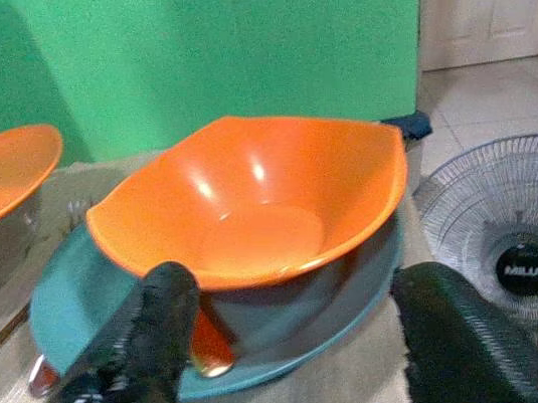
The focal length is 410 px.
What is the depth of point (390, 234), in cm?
23.3
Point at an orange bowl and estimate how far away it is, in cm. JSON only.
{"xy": [254, 201], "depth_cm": 31.0}
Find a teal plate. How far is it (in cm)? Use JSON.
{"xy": [80, 290], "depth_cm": 26.0}
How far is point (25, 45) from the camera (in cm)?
41.7
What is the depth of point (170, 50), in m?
0.406
